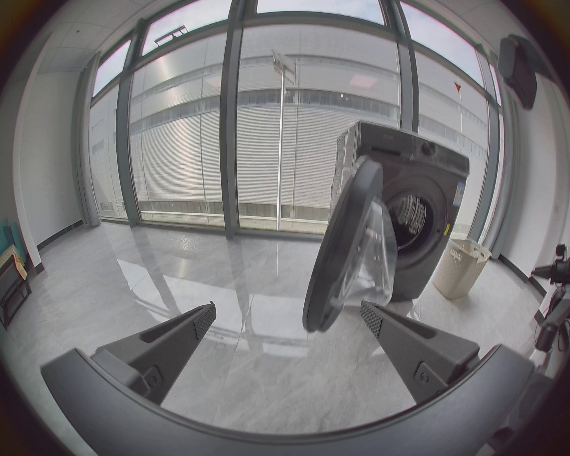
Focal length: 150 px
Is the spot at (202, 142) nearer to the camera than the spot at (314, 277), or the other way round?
The spot at (314, 277).
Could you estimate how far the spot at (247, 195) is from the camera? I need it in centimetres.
Around 137.9 centimeters.
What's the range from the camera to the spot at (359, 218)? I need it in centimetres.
Around 21.4 centimeters.
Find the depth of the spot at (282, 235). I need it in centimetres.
Around 141.4 centimeters.
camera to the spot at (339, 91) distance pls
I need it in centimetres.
Around 93.7 centimeters.
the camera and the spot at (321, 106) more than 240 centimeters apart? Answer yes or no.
No.
